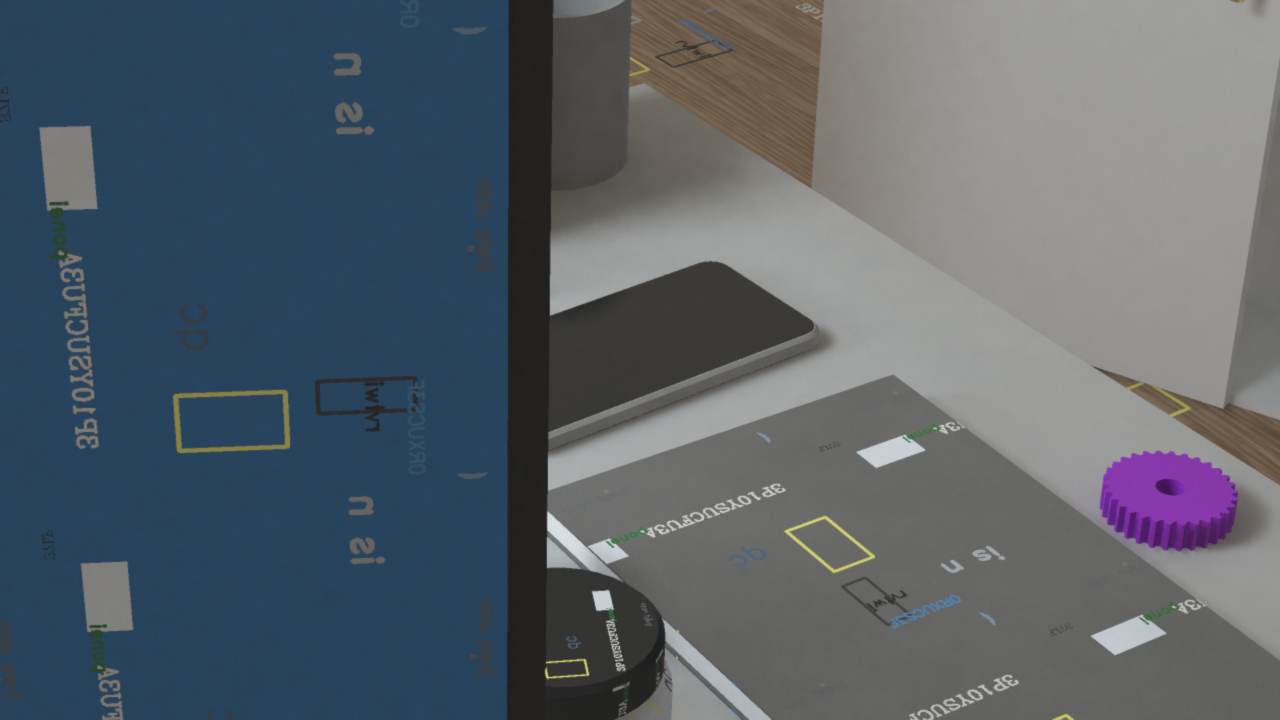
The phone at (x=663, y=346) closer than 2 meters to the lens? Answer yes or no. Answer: Yes.
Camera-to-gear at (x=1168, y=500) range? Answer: 1.026 meters.
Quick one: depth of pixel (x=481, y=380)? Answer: 0.602 meters.
